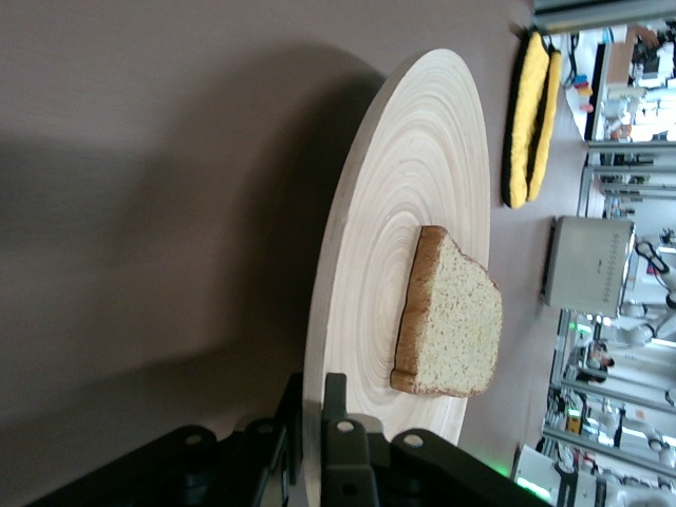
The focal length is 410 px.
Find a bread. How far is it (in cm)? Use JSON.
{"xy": [451, 319], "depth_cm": 29.9}
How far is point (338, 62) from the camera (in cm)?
22.8
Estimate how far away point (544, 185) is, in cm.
88.6
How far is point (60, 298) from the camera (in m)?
0.128
